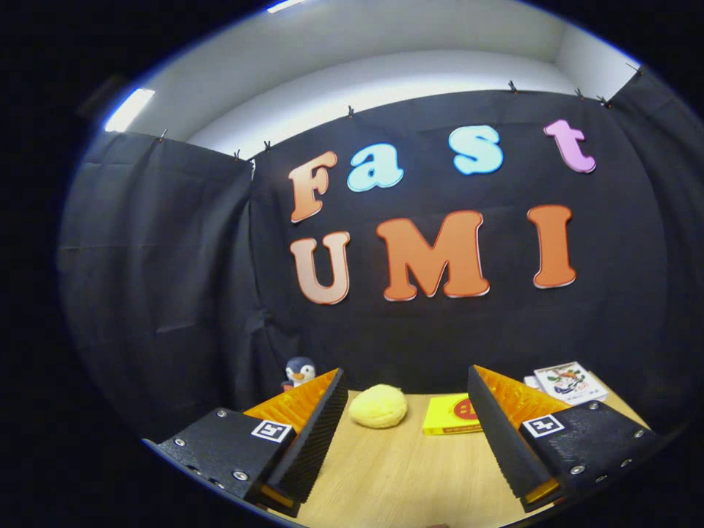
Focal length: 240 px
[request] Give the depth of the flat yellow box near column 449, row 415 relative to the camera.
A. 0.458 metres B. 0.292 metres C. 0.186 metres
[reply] A
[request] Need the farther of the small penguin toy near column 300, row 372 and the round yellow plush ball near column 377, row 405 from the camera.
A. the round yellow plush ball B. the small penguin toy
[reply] B
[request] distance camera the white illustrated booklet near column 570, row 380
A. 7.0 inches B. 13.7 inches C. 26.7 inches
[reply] B
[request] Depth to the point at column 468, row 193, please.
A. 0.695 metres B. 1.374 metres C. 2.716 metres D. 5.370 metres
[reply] A
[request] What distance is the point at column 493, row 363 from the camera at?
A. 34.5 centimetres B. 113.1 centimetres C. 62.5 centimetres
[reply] C
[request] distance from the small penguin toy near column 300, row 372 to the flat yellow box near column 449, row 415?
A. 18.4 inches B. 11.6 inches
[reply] A
